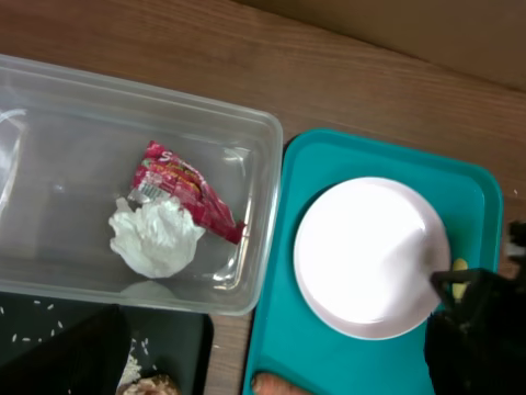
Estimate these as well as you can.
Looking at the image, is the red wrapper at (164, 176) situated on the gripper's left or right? left
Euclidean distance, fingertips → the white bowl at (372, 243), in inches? approx. 14.5 in
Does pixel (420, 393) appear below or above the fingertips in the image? below
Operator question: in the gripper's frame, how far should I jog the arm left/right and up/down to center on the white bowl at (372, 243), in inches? right by 4.5 in, down by 6.8 in
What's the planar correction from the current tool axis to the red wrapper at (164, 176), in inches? left by 4.9 in, down by 3.0 in
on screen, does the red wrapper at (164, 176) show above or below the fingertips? above
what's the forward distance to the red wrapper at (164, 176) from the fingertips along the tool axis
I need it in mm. approx. 288 mm
